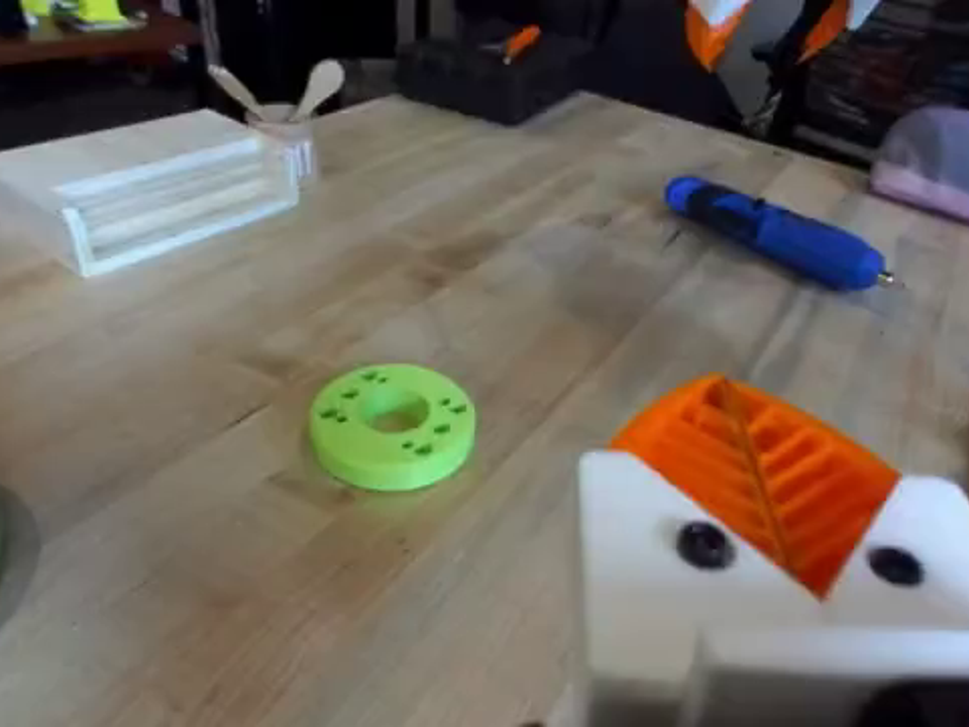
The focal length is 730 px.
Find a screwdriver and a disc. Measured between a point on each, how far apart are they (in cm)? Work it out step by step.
Screwdriver: at (772, 229), depth ≈ 64.0 cm
Disc: at (392, 423), depth ≈ 41.9 cm
Difference across the image ≈ 32.4 cm
Depth difference = 64.0 − 41.9 = 22.1 cm
Total distance = √(difference across the image² + depth difference²) = √(32.4² + 22.1²) = 39.2 cm
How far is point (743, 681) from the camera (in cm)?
8.2
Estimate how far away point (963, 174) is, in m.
0.835
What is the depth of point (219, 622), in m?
0.317
